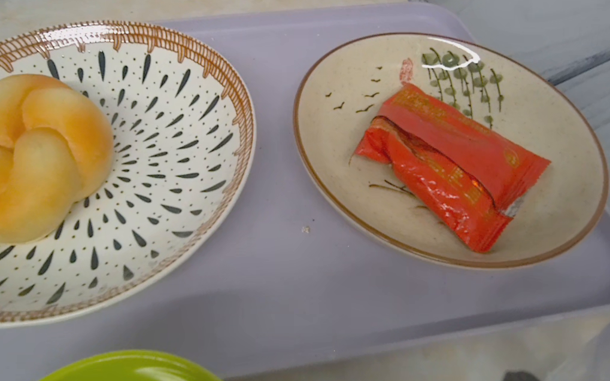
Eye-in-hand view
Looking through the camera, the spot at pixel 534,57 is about 34.0 cm away.
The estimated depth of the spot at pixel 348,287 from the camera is 21.0 cm.
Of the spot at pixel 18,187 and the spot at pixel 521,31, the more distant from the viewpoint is the spot at pixel 521,31.
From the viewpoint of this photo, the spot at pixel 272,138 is 26.3 cm away.
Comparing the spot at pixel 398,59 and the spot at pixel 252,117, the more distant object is the spot at pixel 398,59.
